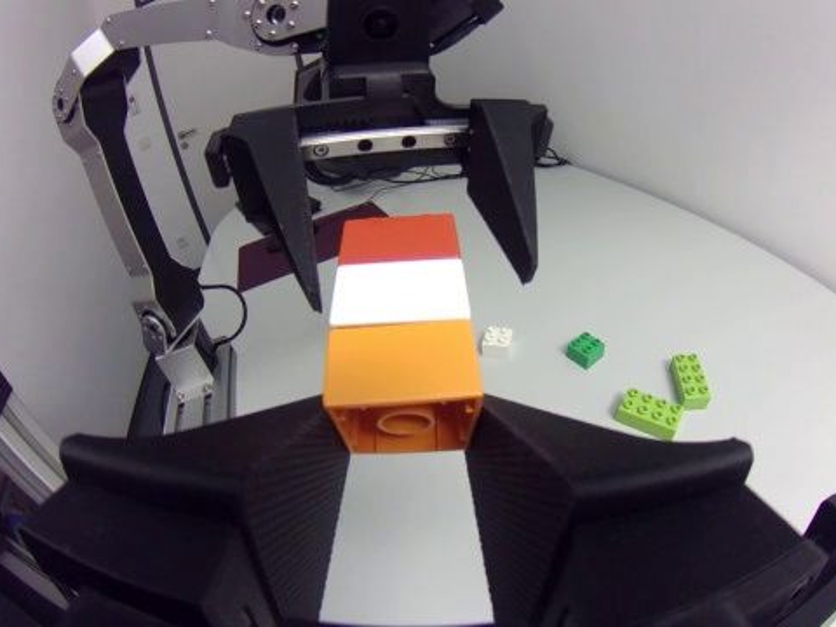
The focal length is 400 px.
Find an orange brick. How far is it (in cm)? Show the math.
Pixel: (403, 385)
Endpoints: (324, 393), (480, 383)
Apparent size = √((480 − 324)² + (393 − 383)²) = 156 px
True size ≈ 3.0 cm
Depth = focal length × true size ÷ apparent size = 400 × 3.0 ÷ 156 = 7.7 cm
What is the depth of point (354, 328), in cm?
8.3
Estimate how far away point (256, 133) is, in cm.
13.4
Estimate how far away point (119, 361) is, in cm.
152.6
